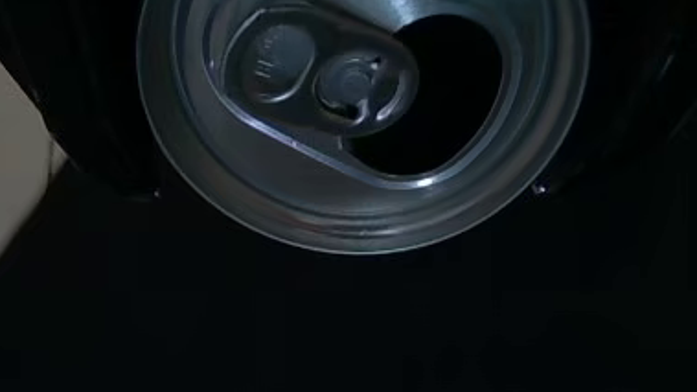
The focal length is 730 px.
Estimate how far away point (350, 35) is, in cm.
8.1
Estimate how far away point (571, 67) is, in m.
0.081
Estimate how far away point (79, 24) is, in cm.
7.3
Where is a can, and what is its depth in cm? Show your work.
Location: (365, 35)
Edges: (138, 36), (589, 36)
Size in pixels = 589 - 138 = 451 px
Actual size ≈ 4.9 cm
Depth = focal length · actual size / size in pixels = 730 · 4.9 / 451 = 7.9 cm
